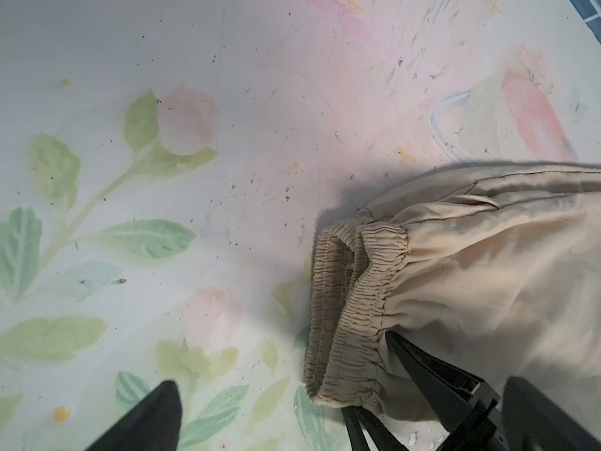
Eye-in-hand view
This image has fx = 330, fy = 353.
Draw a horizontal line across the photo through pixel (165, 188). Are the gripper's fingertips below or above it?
below
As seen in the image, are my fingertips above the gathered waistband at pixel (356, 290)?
no
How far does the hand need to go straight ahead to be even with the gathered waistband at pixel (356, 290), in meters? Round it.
0.14 meters
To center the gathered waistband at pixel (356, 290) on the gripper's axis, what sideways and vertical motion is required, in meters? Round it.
right: 0.01 meters, then down: 0.08 meters
